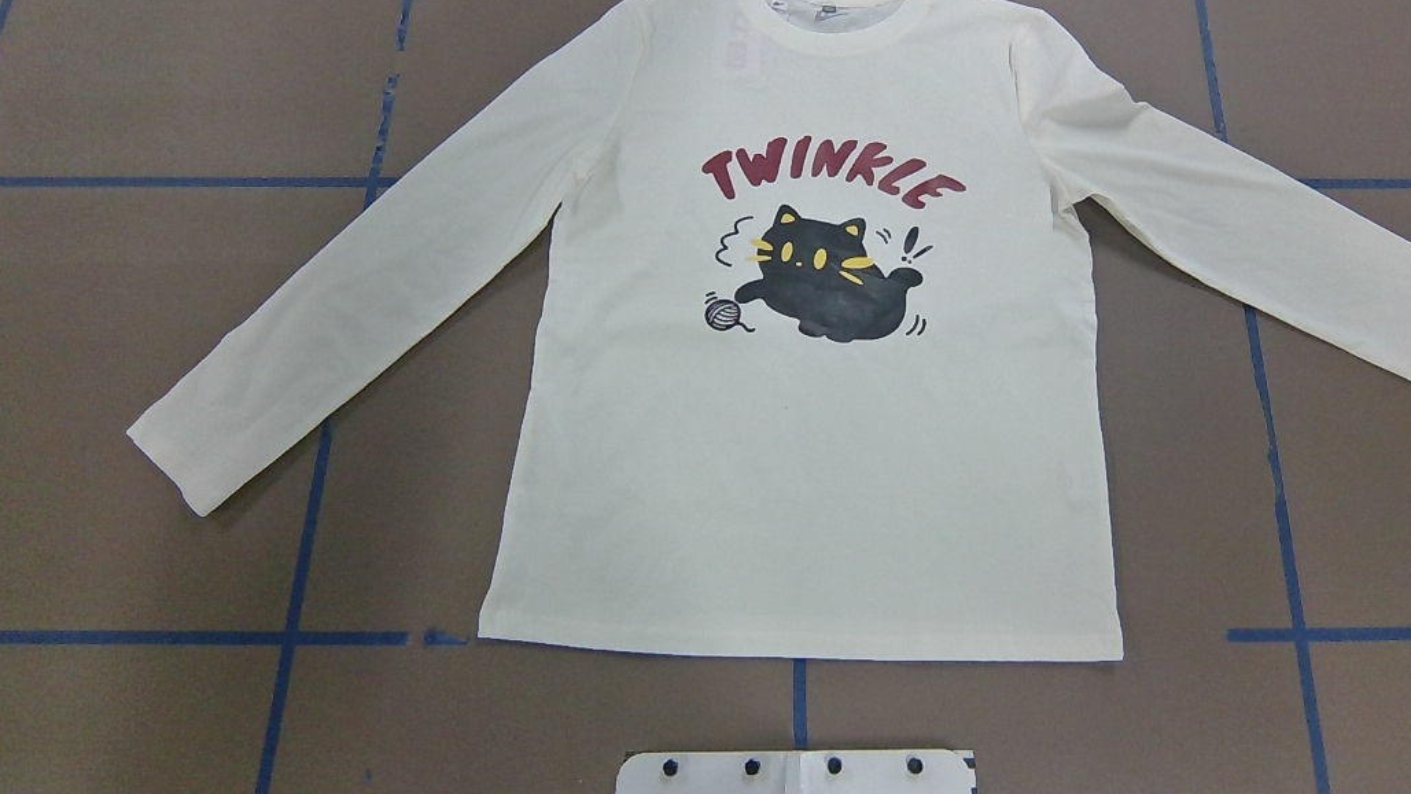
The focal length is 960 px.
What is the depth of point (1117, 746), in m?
0.732
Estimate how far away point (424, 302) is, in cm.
84.9
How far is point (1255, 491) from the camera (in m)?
0.799
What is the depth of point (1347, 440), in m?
0.820
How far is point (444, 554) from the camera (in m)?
0.777
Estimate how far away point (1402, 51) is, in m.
0.958
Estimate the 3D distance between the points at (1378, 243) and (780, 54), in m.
0.587
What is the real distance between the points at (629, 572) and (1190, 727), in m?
0.453
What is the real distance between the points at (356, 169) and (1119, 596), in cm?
77.4
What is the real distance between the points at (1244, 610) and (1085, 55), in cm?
52.2
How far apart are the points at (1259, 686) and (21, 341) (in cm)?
106.9
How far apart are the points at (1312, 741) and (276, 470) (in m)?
0.853
